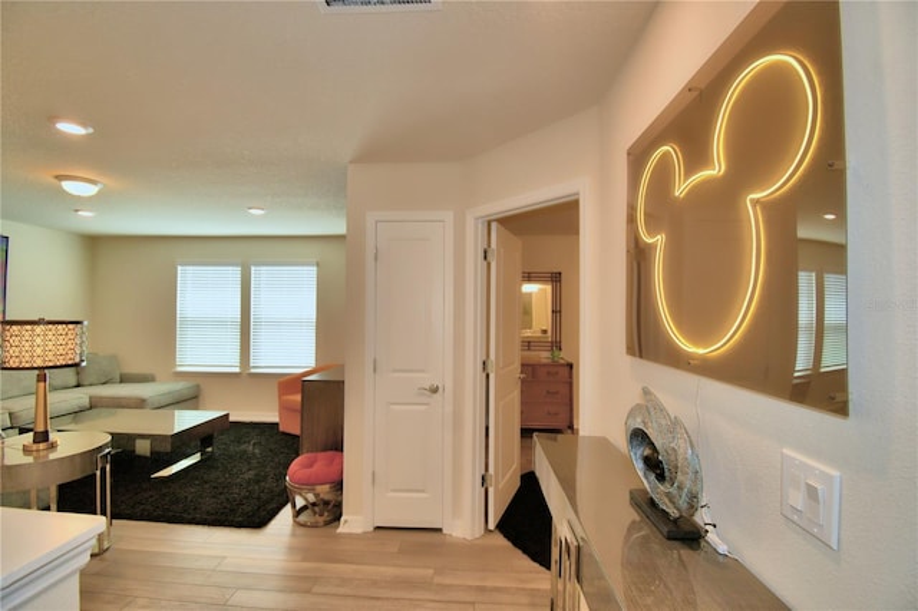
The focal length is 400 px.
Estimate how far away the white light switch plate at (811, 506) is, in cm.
64.0
